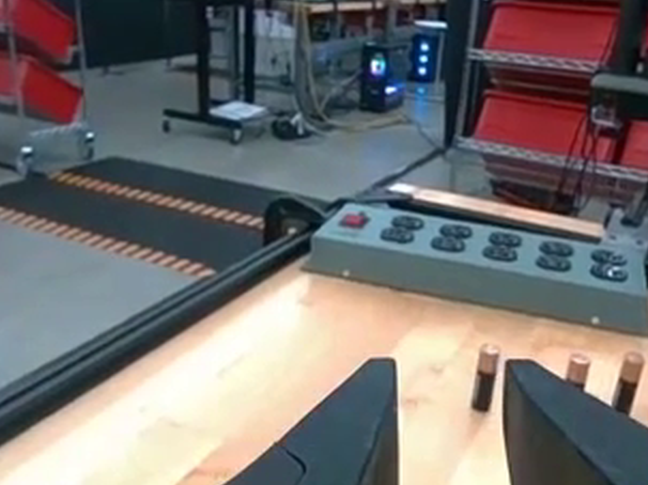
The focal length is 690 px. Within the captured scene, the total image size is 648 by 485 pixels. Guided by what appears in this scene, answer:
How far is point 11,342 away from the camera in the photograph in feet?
7.42

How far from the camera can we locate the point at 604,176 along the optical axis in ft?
8.65

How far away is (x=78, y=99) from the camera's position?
4.15 metres

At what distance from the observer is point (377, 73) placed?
5778mm

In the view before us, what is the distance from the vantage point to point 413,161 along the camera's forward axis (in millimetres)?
4548

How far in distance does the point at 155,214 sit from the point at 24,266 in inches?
28.39

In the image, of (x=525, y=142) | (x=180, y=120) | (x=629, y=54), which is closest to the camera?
(x=629, y=54)

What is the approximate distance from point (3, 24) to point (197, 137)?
1.43 metres

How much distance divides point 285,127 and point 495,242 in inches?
173.90

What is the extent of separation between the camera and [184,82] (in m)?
6.17

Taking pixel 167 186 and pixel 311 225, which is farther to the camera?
pixel 167 186

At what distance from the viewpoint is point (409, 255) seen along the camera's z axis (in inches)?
26.53

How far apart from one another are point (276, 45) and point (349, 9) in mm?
663

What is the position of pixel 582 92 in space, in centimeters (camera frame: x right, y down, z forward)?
(101.9, -58.9, 265.5)

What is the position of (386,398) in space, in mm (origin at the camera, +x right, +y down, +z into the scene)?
(8, 20, 89)

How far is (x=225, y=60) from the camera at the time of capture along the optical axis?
5650 mm

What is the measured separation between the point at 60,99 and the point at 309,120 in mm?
1818

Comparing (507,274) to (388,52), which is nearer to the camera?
(507,274)

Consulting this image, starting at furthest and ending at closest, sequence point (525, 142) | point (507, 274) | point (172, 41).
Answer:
1. point (172, 41)
2. point (525, 142)
3. point (507, 274)

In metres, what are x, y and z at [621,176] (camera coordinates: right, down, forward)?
(1.147, -0.257, 2.577)

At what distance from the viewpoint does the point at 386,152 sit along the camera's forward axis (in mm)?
4715

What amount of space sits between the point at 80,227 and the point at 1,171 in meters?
1.03

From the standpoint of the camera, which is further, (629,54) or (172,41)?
(172,41)
